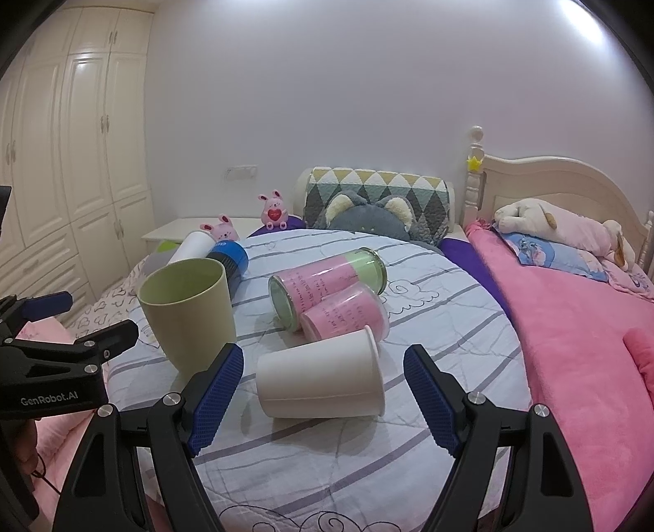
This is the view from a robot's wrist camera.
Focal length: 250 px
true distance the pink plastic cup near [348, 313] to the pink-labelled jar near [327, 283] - 5.5 centimetres
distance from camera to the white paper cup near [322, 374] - 15.5 centimetres
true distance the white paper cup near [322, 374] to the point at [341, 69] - 138.1 centimetres
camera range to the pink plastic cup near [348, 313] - 22.5 centimetres
